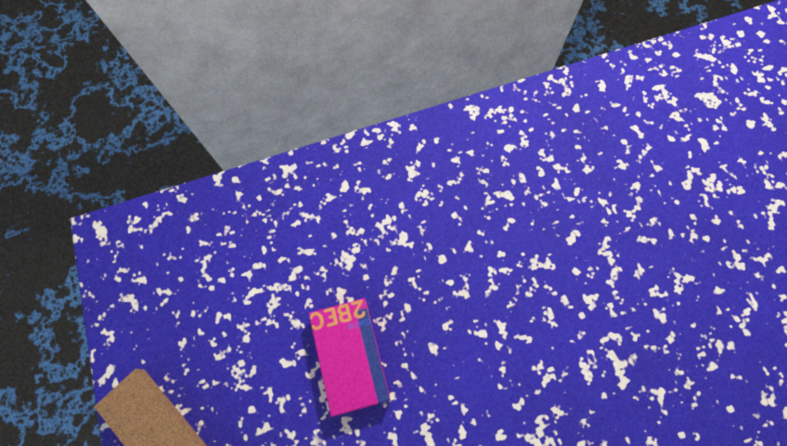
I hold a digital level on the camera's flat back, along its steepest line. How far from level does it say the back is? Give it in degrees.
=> About 19 degrees
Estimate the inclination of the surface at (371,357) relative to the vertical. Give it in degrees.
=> About 90 degrees
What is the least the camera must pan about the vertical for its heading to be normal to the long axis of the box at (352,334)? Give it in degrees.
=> About 75 degrees
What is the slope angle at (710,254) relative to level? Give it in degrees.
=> About 0 degrees
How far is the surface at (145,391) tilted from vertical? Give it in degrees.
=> About 89 degrees
